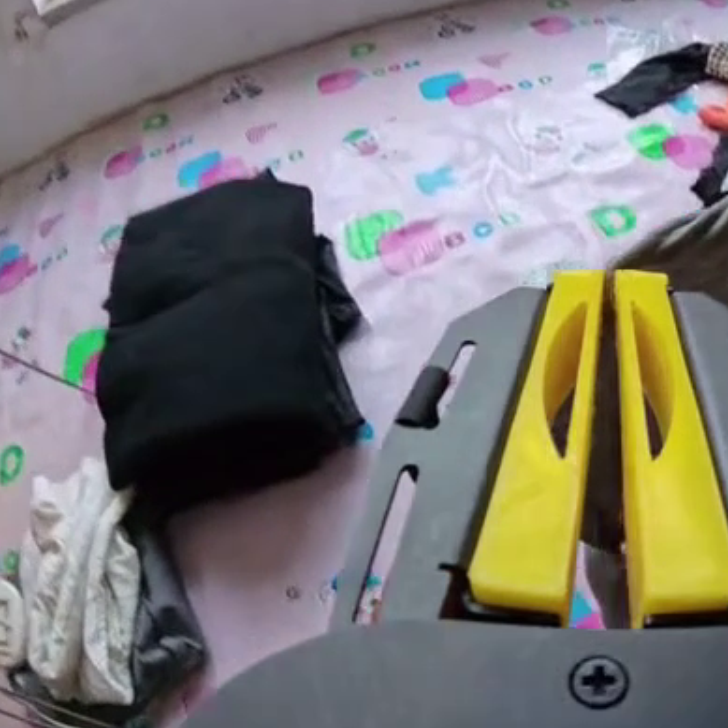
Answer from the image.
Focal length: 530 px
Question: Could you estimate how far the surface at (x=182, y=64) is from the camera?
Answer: 1.915 m

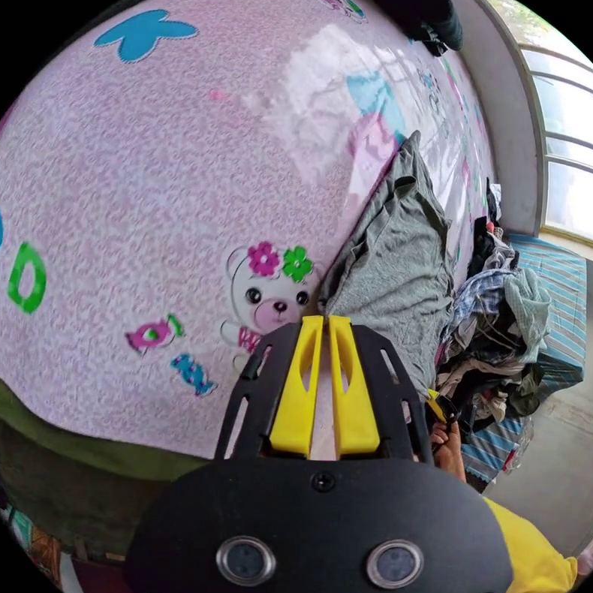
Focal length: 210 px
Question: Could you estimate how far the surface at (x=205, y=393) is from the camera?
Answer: 0.216 m

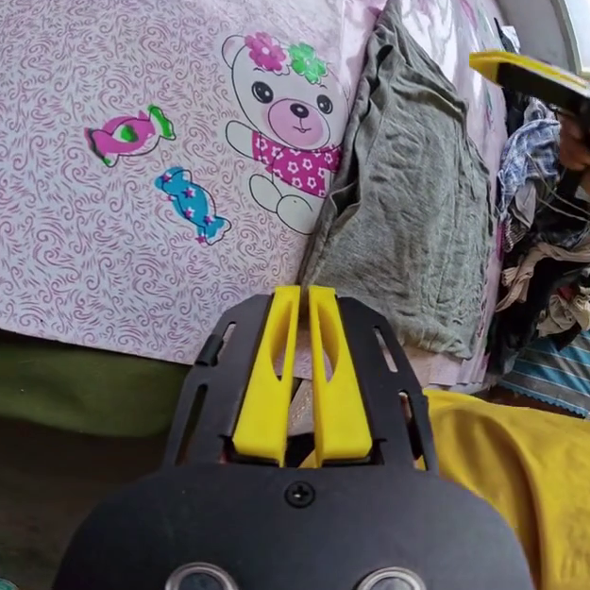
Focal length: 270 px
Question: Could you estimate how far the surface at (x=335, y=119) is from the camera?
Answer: 0.225 m

